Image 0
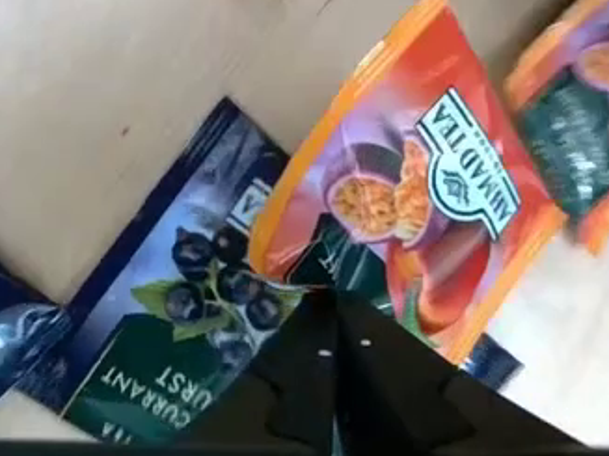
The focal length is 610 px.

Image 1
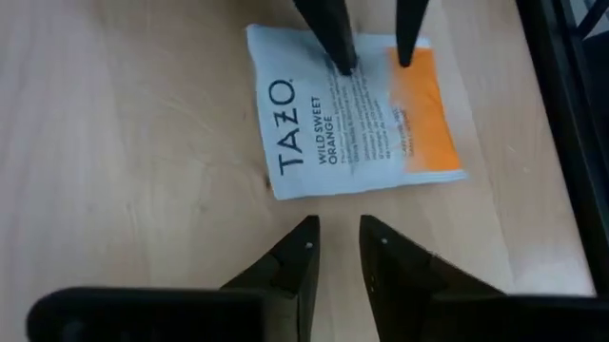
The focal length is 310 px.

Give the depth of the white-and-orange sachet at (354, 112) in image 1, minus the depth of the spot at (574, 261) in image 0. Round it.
-0.07 m
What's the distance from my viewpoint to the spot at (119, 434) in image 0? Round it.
0.13 m
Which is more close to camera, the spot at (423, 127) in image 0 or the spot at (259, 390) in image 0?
The spot at (259, 390) in image 0
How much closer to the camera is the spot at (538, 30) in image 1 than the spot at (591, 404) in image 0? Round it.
0.05 m
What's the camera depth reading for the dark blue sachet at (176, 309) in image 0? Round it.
0.13 m
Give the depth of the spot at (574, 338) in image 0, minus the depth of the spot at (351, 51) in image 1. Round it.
0.08 m
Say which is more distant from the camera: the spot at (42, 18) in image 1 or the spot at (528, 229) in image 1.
The spot at (528, 229) in image 1
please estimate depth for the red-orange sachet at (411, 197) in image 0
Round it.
0.12 m
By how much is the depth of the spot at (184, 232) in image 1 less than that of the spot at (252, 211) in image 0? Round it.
0.03 m
